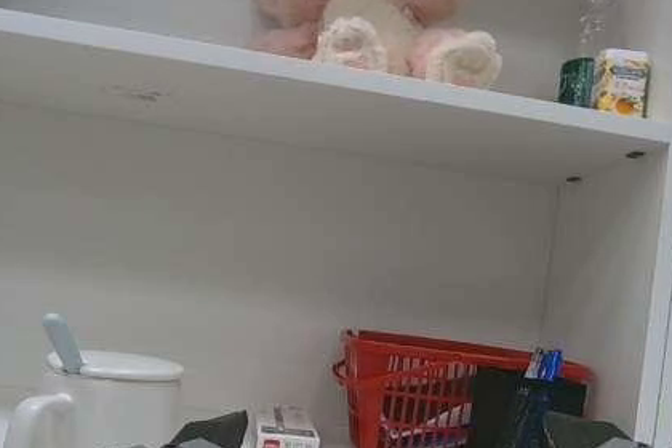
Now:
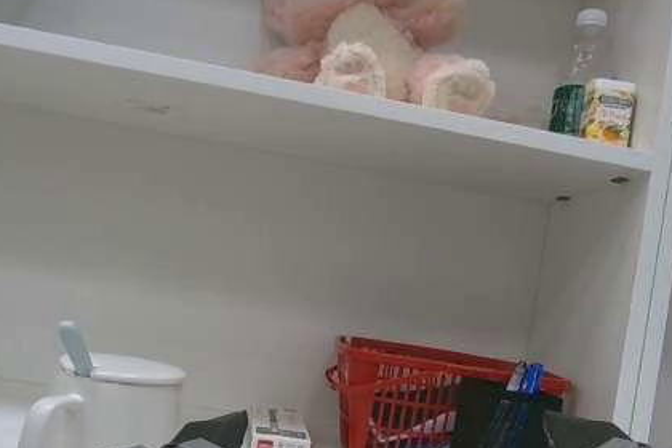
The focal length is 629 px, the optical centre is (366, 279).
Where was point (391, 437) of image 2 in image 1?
[403, 433]
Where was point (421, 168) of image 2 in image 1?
[425, 151]
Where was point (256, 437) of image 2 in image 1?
[262, 437]
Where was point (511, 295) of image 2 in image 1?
[522, 282]
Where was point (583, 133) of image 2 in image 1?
[595, 107]
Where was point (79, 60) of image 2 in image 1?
[61, 41]
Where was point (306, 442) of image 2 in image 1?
[314, 440]
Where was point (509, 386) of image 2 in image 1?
[527, 374]
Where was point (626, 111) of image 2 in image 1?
[639, 82]
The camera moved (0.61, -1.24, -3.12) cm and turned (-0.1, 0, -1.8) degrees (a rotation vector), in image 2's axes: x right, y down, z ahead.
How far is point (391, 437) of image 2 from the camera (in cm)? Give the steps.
In image 1: (403, 433)
Lens distortion: small
Without the rotation = (403, 433) rotated by (0.1, 0, 1.8) degrees = (398, 433)
Shift in x = 398 - 391 = 7 px, too small to triangulate
Depth by eye ≈ 62.5 cm
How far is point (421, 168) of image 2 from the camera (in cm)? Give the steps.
In image 1: (425, 151)
Lens distortion: small
Without the rotation = (425, 151) rotated by (0.1, 0, 1.8) degrees = (429, 152)
Shift in y = 152 - 168 = -16 px
Pixels from centre = 152 - 279 = -127 px
Depth = (focal length * move down - pixels from centre * move ahead) / shift = (629 * (-1.24) - (-127) * (-3.12)) / (-16) = (-779.96 - 396.24) / (-16) = -1176.2 / (-16) = 73.5 cm
